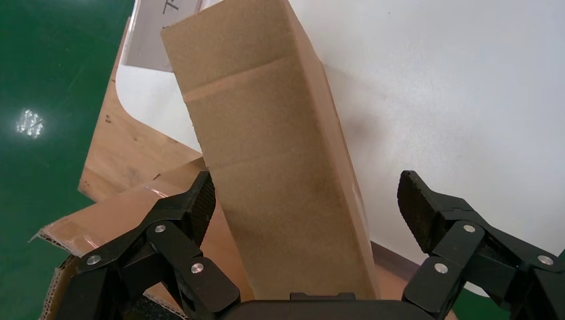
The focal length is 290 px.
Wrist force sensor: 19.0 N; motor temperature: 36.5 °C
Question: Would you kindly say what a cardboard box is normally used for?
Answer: It is normally used for storing, packing or shipping things.

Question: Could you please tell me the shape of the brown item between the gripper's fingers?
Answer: It is a long rectangular block shape.

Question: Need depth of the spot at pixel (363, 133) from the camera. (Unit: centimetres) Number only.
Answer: 24.9

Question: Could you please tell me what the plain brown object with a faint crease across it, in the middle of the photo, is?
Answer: It is a closed cardboard box.

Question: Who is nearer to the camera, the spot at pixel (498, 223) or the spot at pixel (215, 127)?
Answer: spot at pixel (215, 127)

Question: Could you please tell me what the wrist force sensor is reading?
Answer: 19.0 N

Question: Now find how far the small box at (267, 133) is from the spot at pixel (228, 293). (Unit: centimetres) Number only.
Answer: 6.5

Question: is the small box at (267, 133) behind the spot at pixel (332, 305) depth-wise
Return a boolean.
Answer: true

